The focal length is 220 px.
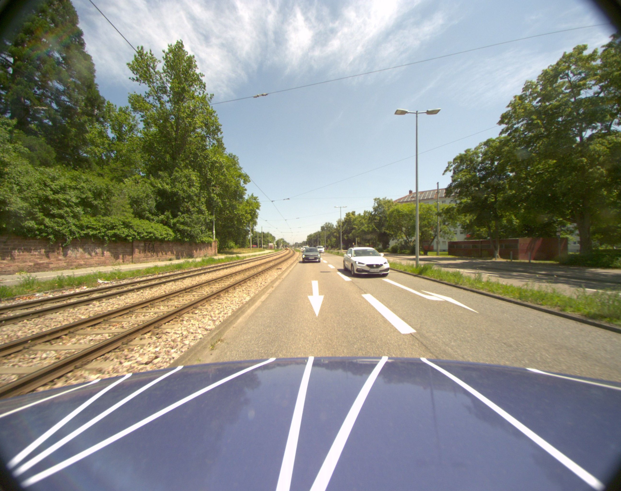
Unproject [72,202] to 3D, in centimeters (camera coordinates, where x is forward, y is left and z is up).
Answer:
(1319, 1449, 273)

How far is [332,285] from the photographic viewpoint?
9491 mm

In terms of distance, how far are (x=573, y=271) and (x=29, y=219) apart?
100 ft

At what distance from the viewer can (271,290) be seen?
8.45 m

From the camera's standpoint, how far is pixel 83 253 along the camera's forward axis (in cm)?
1413

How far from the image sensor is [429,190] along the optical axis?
66.2 m

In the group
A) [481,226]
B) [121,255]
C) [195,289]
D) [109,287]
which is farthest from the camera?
[481,226]

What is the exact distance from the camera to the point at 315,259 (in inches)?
884

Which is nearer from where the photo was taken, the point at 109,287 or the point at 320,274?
the point at 109,287

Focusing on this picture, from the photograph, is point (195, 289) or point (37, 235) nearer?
point (195, 289)

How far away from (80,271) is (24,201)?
4577 millimetres

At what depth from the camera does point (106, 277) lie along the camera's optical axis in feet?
34.1

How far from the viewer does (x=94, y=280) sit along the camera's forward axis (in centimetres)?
970

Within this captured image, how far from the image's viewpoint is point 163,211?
2446 centimetres

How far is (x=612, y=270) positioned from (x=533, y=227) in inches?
980

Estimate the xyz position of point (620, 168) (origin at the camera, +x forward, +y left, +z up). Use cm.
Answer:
(1170, -1655, 424)

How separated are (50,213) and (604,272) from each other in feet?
103

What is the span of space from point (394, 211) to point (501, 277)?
91.7 ft

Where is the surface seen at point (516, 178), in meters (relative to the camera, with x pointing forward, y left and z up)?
(15.40, -14.44, 4.86)

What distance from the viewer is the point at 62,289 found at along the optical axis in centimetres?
796

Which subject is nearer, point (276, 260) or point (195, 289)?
point (195, 289)

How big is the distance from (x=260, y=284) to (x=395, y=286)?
5.66m

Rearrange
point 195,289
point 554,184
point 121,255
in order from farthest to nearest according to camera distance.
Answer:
point 121,255, point 554,184, point 195,289
